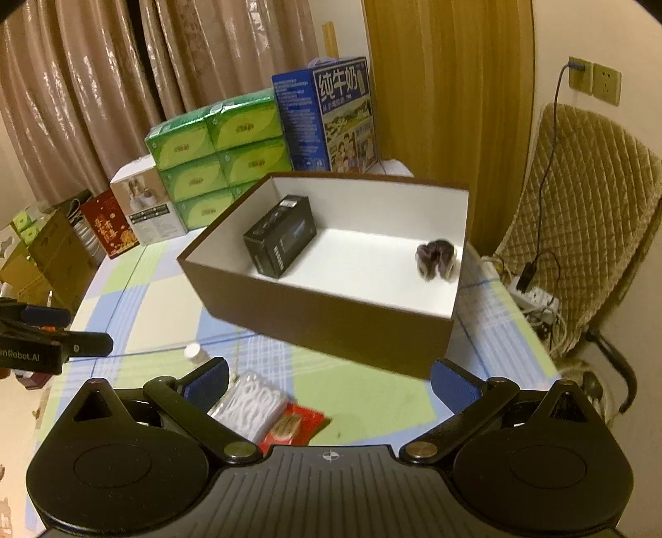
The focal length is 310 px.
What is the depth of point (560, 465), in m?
0.042
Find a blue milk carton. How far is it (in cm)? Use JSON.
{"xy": [331, 115], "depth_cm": 52.2}
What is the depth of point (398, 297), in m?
0.418
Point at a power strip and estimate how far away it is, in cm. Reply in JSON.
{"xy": [536, 296], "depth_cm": 66.3}
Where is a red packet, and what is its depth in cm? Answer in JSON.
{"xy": [294, 425], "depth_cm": 28.8}
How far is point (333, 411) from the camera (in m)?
0.318
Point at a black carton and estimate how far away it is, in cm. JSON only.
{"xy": [280, 241], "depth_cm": 46.3}
